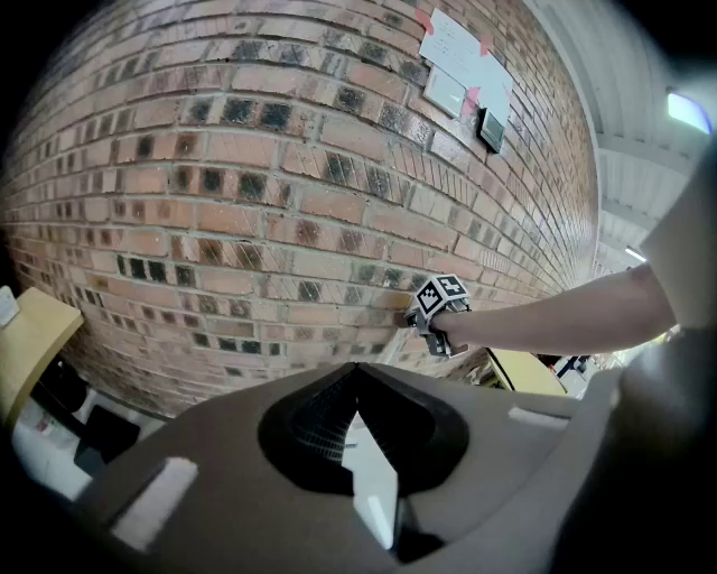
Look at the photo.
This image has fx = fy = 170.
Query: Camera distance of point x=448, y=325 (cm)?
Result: I'd say 29.6 cm.
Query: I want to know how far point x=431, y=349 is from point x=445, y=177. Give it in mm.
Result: Just about 376 mm.
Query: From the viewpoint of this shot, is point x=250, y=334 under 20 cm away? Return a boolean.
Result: false
